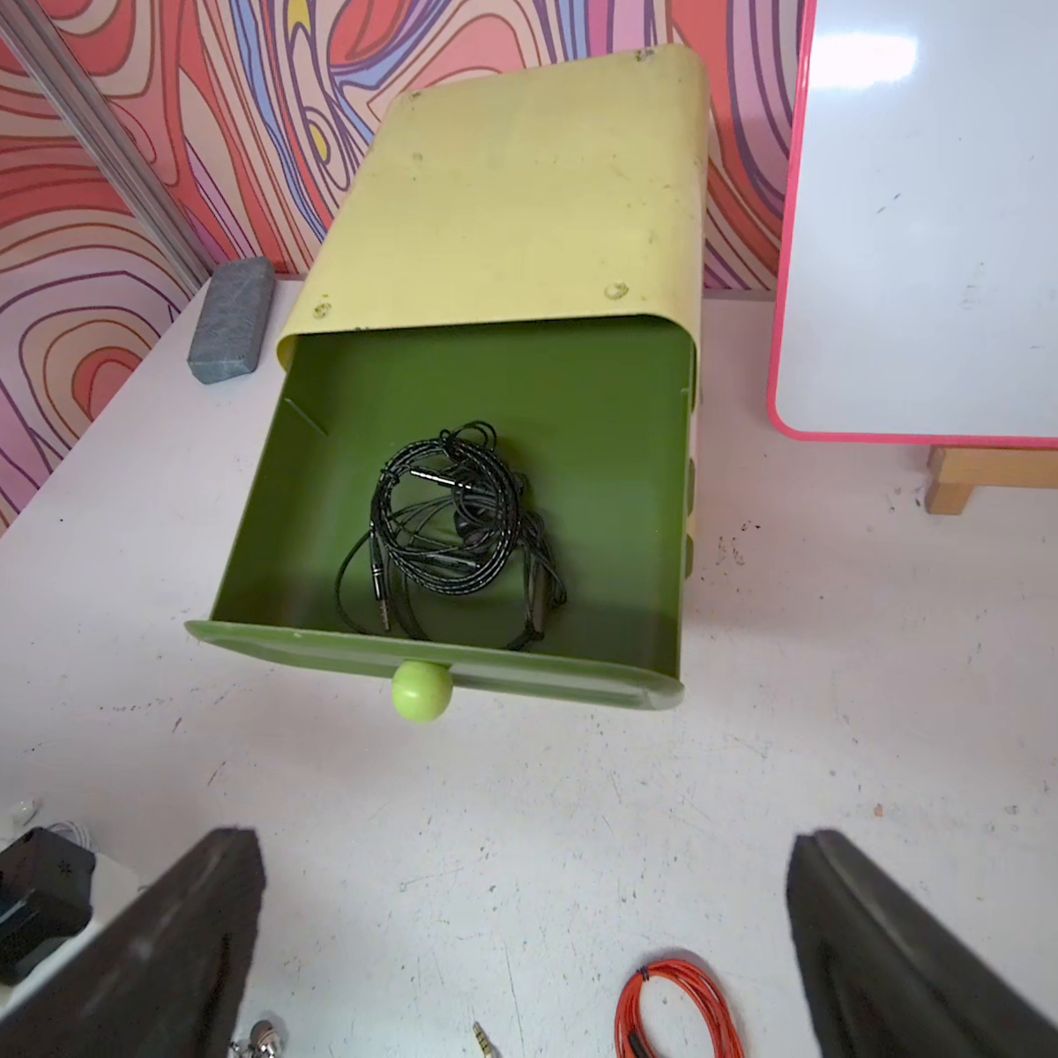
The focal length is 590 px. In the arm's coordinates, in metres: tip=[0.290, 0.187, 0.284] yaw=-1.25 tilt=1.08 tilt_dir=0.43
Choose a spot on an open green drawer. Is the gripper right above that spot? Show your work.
Open green drawer: pixel (451, 384)
Going straight down, the gripper lands at: (637, 941)
Offset right in the image ≈ -0.071 m
Offset up in the image ≈ 0.232 m
Image right, in the arm's axes = (cos(yaw), sin(yaw)) = (cos(-1.25), sin(-1.25)) = (0.315, -0.949)
Image up, in the arm's axes = (-sin(yaw), cos(yaw)) = (0.949, 0.315)
Move = offset right * image right + offset up * image up = -0.071 * (0.315, -0.949) + 0.232 * (0.949, 0.315) = (0.198, 0.140) m
Goal = tip + move = (0.290, 0.187) + (0.198, 0.140) = (0.488, 0.327) m
Length of the move = sqrt(0.198^2 + 0.140^2) = 0.242 m
Lined up (within 0.02 m)? 0.242 >= 0.02, so no
